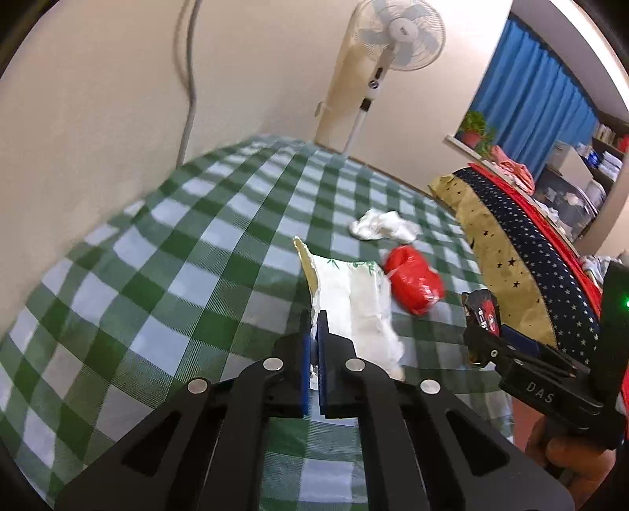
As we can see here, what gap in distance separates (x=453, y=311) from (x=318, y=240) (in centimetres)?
18.0

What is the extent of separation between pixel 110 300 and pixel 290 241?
0.176m

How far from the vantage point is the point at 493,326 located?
0.559ft

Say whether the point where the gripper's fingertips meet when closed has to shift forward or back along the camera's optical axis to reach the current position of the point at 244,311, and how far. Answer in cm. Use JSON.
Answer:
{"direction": "forward", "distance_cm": 3.9}

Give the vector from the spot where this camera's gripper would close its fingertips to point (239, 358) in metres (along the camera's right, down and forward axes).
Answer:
(-0.049, 0.032, 0.013)

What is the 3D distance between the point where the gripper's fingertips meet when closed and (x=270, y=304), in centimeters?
6.1

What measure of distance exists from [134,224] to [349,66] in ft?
4.745

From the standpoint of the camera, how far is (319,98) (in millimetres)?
957

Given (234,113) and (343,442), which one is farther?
(234,113)

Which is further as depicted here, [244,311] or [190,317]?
[244,311]

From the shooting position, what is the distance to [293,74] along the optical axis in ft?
1.663

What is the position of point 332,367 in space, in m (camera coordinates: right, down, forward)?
(0.006, 0.039, 0.079)

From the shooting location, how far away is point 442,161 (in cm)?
132.3

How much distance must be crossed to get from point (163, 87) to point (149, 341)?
23.7cm

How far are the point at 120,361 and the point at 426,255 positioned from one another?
1.152 ft

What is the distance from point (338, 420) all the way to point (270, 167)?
336 mm

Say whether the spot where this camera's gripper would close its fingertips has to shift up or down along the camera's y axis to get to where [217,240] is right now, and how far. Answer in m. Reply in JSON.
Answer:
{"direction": "up", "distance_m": 0.050}

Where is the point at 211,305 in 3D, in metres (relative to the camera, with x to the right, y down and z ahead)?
(-0.075, 0.035, 0.162)

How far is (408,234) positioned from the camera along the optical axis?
0.316 m

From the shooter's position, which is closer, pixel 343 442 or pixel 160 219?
pixel 343 442

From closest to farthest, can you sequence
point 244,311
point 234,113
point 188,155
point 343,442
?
point 343,442, point 244,311, point 188,155, point 234,113

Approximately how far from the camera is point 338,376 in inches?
2.96

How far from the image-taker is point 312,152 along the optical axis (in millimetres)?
446

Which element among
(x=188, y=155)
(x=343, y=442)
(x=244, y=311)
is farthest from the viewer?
(x=188, y=155)

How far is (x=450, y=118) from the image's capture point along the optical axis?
1.130 m

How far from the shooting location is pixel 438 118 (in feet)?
3.778

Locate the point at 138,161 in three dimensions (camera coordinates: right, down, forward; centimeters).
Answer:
(-18.6, -10.0, 19.0)
